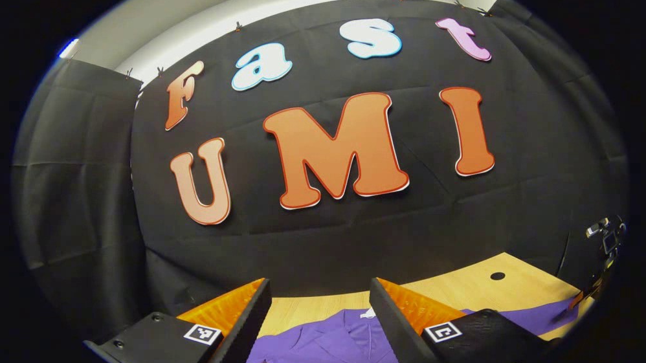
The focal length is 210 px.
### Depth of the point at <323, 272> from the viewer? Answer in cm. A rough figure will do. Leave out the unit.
48

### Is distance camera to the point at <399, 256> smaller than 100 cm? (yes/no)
Yes

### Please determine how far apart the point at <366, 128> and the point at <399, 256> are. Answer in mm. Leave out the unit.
353

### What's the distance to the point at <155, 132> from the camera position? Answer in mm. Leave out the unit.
523

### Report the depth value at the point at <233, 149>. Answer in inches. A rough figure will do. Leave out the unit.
19

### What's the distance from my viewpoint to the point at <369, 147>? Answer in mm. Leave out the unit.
430

